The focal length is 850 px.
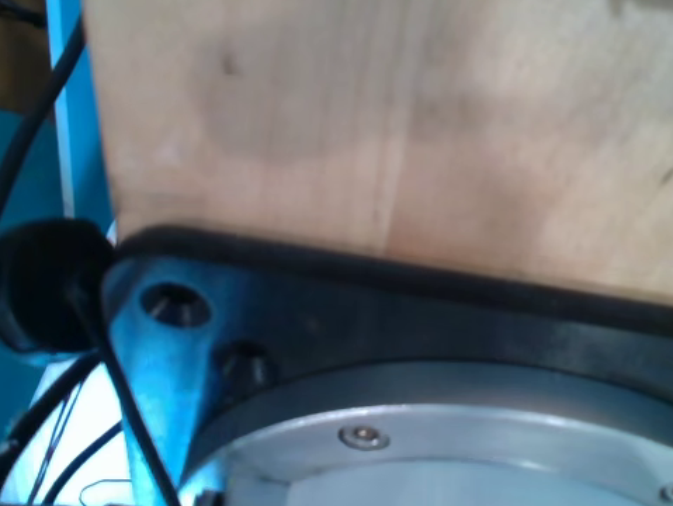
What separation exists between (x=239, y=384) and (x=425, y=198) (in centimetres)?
5.0

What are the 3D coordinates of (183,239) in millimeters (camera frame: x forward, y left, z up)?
(139, 25, 2)

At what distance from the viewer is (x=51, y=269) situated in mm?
152

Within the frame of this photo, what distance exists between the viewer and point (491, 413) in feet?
0.436

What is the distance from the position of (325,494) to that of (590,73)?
79 millimetres

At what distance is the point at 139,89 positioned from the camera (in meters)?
0.120

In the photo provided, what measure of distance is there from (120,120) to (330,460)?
67mm

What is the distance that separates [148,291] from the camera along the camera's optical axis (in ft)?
0.473

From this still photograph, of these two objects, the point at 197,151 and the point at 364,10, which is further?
the point at 197,151

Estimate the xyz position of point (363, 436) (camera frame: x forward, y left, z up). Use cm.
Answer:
(14.3, -0.4, -3.1)

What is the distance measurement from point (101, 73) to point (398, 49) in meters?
0.042

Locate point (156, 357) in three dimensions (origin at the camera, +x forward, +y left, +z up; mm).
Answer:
(158, 33, -19)

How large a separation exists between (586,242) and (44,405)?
0.532 feet

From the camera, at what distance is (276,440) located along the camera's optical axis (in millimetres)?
146

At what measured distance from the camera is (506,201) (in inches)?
4.97

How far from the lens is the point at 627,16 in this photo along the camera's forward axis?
0.103m

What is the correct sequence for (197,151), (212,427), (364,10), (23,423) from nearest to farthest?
1. (364,10)
2. (197,151)
3. (212,427)
4. (23,423)

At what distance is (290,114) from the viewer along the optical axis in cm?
12.0

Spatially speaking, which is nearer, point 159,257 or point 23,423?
point 159,257

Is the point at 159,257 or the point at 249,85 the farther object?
the point at 159,257

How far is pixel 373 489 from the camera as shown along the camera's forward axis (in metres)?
0.140

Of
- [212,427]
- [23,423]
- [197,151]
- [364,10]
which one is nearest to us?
[364,10]
